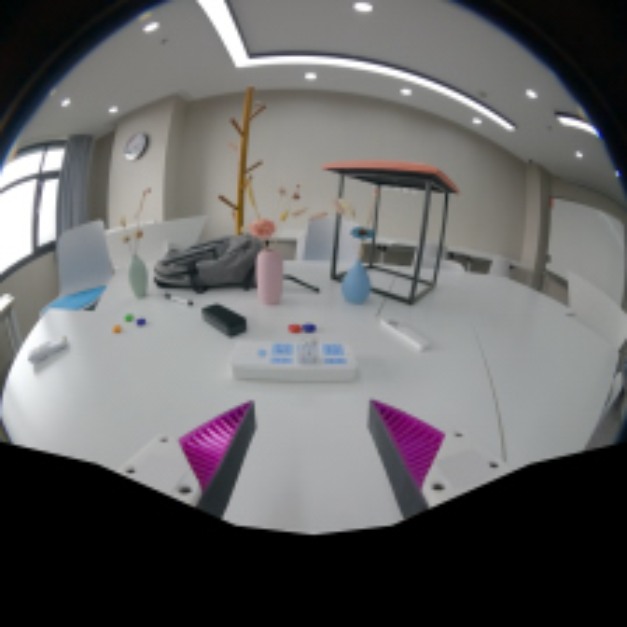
Report the depth value at the point at <387, 146>. (in metres)
=> approximately 2.37 m
Does the point at <160, 471> fall at a range of less than 0.03 m from the camera?
=> no
Quick one: depth of the point at <124, 396> (metres)?
=> approximately 0.30 m
From the camera, how far is the point at <390, 211> (metres)?
=> approximately 2.76 m
